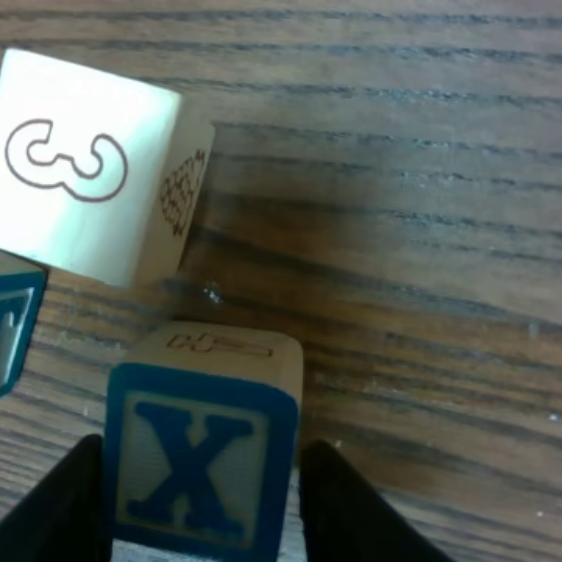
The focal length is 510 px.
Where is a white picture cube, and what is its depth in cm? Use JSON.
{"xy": [208, 380], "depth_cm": 7.5}
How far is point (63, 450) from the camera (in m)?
0.115
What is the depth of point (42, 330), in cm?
11.3
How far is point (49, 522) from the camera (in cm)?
6.2
